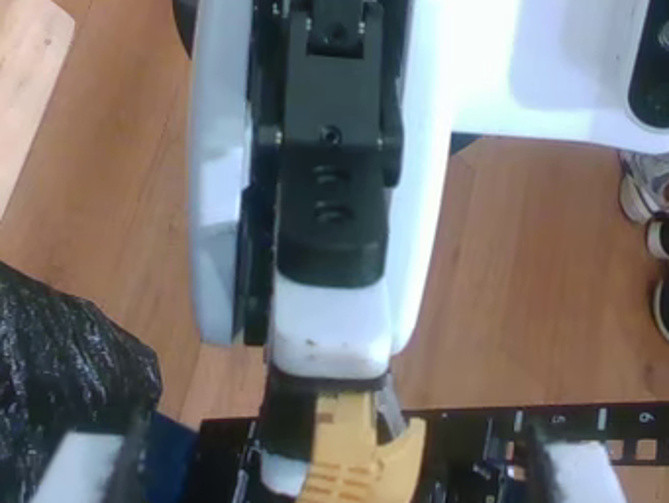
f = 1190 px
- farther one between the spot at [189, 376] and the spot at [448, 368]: the spot at [448, 368]
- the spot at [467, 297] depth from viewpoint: 2.45 m
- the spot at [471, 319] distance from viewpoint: 2.46 m
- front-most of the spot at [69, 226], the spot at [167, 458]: the spot at [167, 458]
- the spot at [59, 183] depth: 1.67 m
